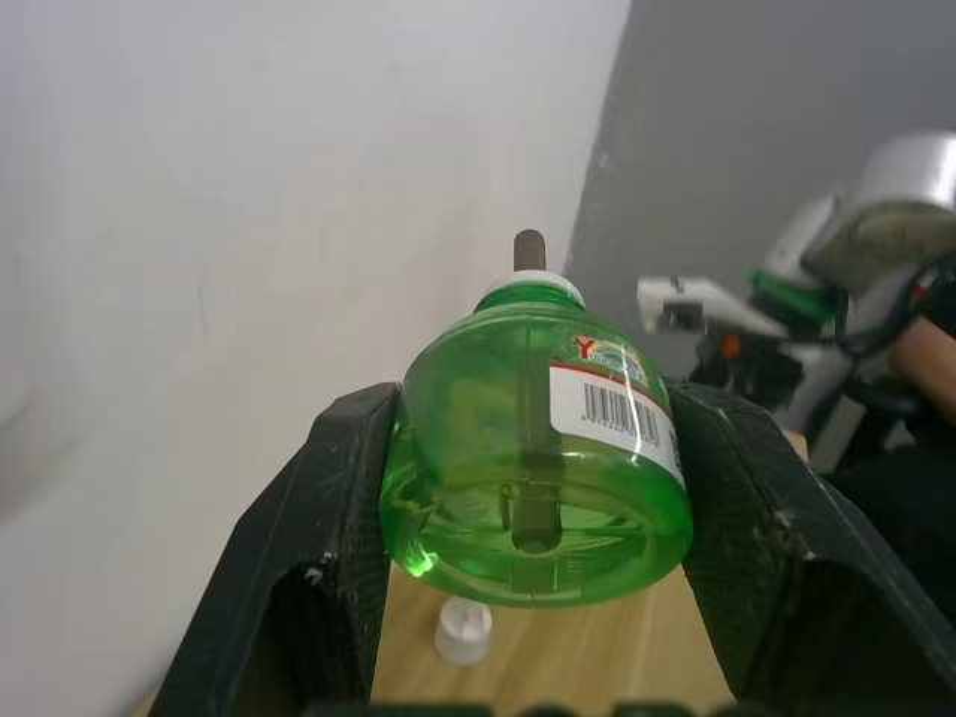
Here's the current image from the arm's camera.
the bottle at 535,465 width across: 4.8 centimetres.
